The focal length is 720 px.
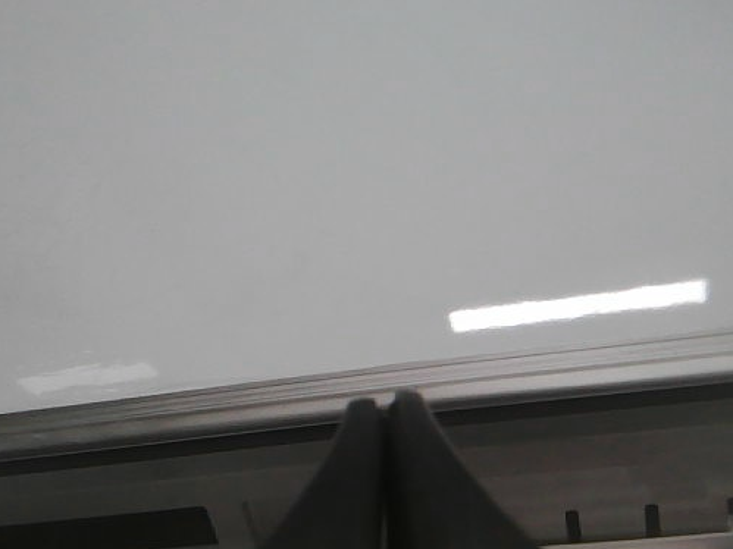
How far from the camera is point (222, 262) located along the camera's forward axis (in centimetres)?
33.5

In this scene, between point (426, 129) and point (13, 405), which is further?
point (13, 405)

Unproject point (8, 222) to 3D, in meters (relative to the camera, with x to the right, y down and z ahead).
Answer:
(-0.176, -0.026, 0.362)

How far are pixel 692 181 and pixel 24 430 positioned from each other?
319 mm

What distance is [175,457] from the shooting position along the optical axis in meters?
0.34

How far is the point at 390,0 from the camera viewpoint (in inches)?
12.91

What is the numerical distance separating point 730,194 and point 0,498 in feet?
1.23

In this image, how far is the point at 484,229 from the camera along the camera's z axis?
1.018ft

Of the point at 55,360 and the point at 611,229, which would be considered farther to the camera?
the point at 55,360

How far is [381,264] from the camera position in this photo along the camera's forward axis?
0.32 metres

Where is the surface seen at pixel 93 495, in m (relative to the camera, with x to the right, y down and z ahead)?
(-0.136, 0.110, 0.371)

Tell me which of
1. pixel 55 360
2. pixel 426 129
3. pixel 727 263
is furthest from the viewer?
pixel 55 360

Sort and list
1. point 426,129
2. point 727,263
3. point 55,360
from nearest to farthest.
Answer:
point 727,263 → point 426,129 → point 55,360

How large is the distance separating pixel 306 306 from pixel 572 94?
0.488ft

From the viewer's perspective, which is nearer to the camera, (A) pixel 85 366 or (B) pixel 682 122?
(B) pixel 682 122

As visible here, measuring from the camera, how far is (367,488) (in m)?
0.09

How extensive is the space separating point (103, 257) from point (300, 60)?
0.13 metres

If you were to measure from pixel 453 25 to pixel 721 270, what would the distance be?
0.16 m

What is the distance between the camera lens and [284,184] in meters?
0.33

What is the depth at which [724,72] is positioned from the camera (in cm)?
29.5

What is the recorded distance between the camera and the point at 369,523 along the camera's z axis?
0.08 metres

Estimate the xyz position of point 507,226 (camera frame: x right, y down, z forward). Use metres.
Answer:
(0.061, -0.021, 0.308)

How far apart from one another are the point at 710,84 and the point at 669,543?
233 millimetres
